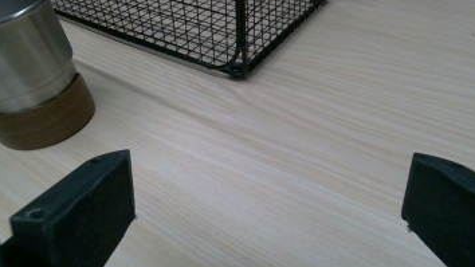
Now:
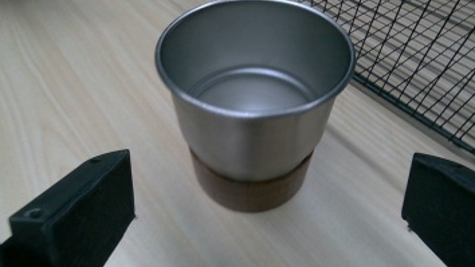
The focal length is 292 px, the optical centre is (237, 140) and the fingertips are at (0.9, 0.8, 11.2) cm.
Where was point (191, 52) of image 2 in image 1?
out of view
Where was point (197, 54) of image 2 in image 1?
out of view
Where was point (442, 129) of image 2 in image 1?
[194, 59]
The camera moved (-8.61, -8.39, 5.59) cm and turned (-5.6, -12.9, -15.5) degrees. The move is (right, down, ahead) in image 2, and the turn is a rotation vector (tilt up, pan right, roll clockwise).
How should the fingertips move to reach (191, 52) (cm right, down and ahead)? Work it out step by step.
Same point in image 1: out of view, so can't triangulate
Depth ≈ 14.1 cm
Right of the camera = (x − centre x) × depth ÷ focal length = (191 − 237) × 14.1 ÷ 292 = -2.2 cm
Down from the camera = (y − centre y) × depth ÷ focal length = (52 − 140) × 14.1 ÷ 292 = -4.2 cm
Offset = (right, down, depth) − fingertips = (-2.2, -4.2, 14.1) − (0.9, 0.8, 11.2) = (-3.1, -5.0, 2.9) cm
Between the fingers? no
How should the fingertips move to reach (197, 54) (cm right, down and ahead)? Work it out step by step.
Same point in image 1: out of view, so can't triangulate
Depth ≈ 14.5 cm
Right of the camera = (x − centre x) × depth ÷ focal length = (197 − 237) × 14.5 ÷ 292 = -2.0 cm
Down from the camera = (y − centre y) × depth ÷ focal length = (54 − 140) × 14.5 ÷ 292 = -4.3 cm
Offset = (right, down, depth) − fingertips = (-2.0, -4.3, 14.5) − (0.9, 0.8, 11.2) = (-2.9, -5.1, 3.3) cm
Between the fingers? no
